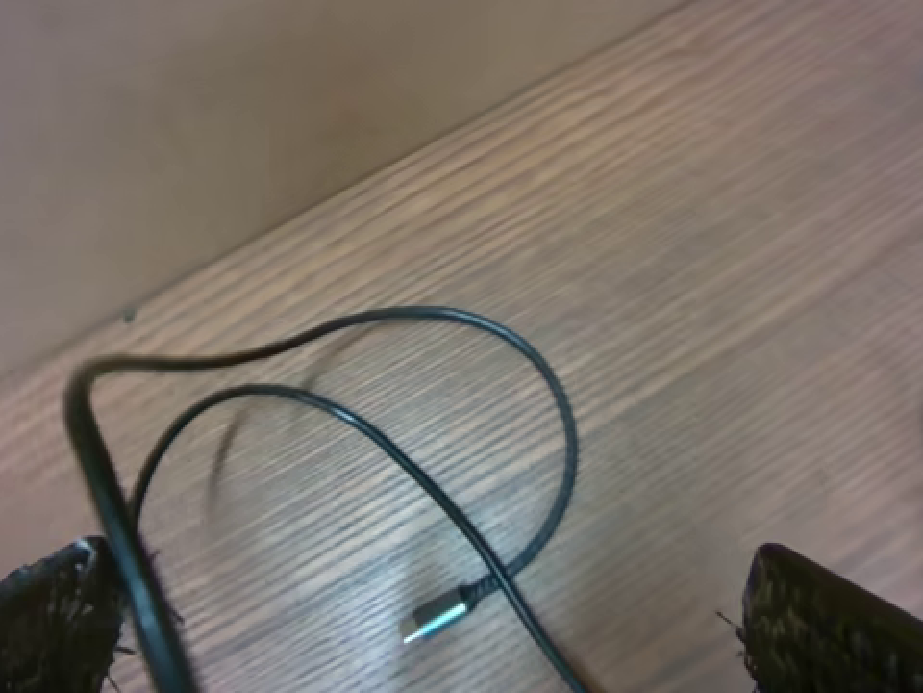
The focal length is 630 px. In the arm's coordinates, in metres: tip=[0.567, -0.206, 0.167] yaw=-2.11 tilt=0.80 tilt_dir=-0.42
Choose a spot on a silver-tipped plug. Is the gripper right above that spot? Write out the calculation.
Silver-tipped plug: pixel (431, 618)
Going straight down, the gripper lands at: (495, 576)
Offset right in the image ≈ -0.024 m
Offset up in the image ≈ -0.016 m
Image right, in the arm's axes = (cos(yaw), sin(yaw)) = (cos(-2.11), sin(-2.11)) = (-0.513, -0.858)
Image up, in the arm's axes = (-sin(yaw), cos(yaw)) = (0.858, -0.513)
Move = offset right × image right + offset up × image up = -0.024 × (-0.513, -0.858) + (-0.016) × (0.858, -0.513) = (-0.001, 0.029) m
Goal = tip + move = (0.567, -0.206) + (-0.001, 0.029) = (0.566, -0.177) m
Distance to move = √((-0.001)² + 0.029²) = 0.029 m
Lined up (within 0.02 m)? 0.029 ≥ 0.02, so no
